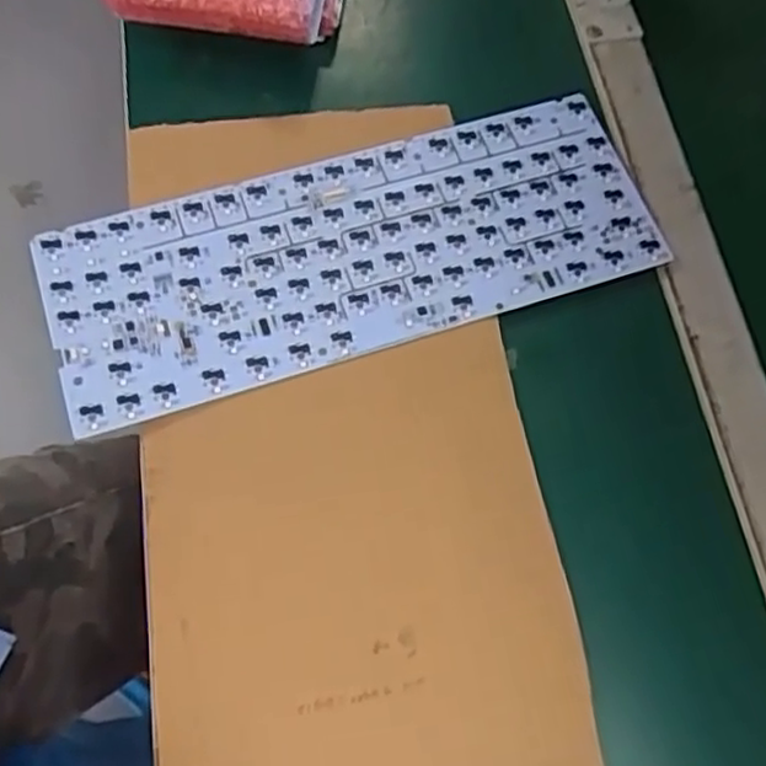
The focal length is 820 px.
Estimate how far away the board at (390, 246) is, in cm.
47.3
